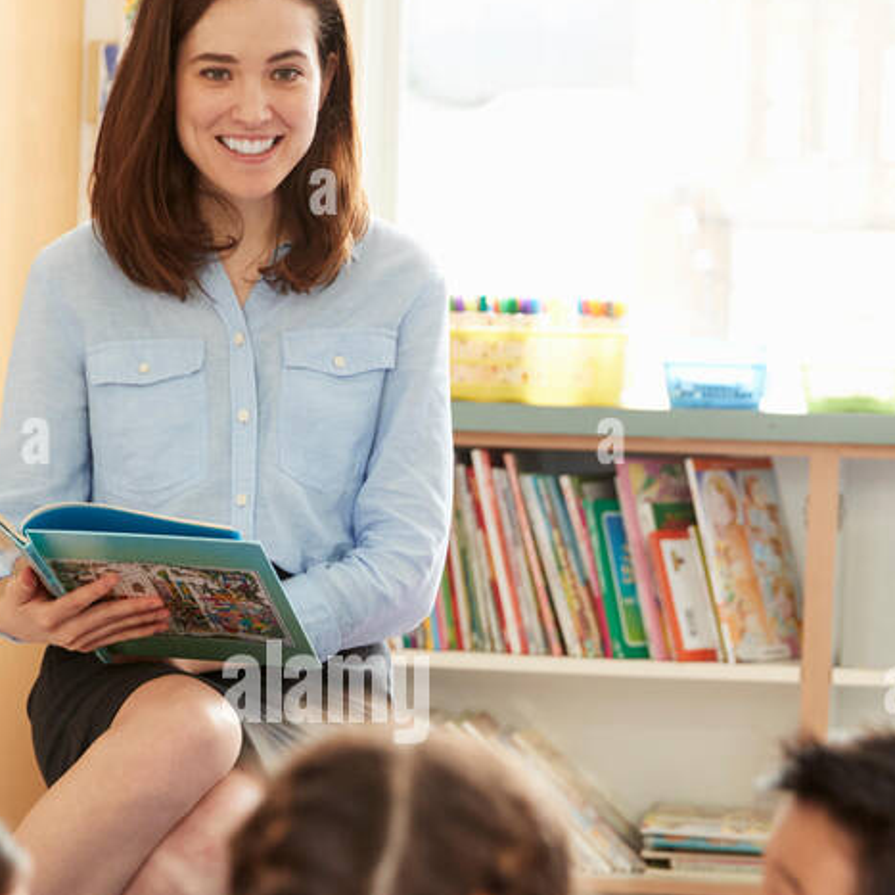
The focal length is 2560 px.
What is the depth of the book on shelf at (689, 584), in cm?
380.9
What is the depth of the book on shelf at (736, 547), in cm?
383.6
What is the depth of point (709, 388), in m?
3.78
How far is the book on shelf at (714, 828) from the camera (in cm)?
385.7
